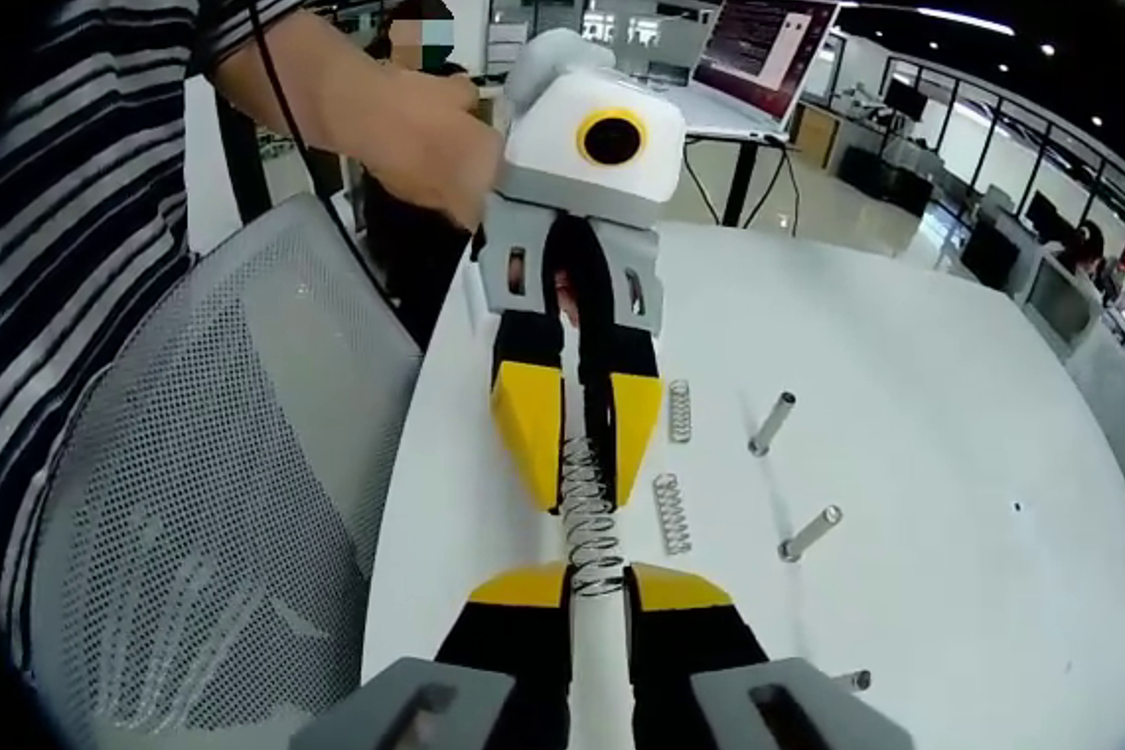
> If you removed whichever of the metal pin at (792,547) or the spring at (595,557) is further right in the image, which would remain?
The spring.
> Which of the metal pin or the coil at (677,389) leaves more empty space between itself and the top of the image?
The metal pin.
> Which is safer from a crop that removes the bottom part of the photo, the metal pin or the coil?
The coil.
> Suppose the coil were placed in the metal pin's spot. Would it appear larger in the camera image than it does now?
Yes.
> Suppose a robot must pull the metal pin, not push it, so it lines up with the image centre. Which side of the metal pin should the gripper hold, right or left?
Left.
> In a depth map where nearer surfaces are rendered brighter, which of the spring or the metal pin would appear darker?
The metal pin.
